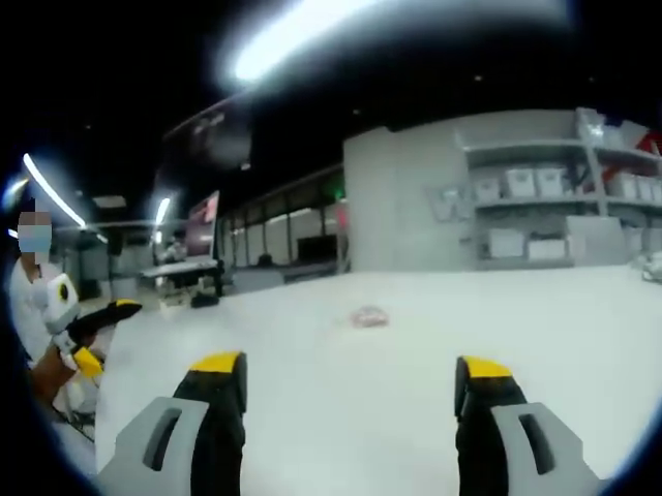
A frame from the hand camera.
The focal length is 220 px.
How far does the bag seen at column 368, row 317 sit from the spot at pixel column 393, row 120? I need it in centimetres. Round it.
333 centimetres

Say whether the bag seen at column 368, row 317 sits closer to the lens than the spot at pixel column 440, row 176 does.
yes

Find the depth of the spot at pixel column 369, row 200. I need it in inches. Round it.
123 inches

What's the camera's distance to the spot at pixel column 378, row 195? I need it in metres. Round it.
3.02 metres

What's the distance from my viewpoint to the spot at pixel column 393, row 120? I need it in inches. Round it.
111 inches

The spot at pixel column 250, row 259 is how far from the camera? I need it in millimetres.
5080 millimetres

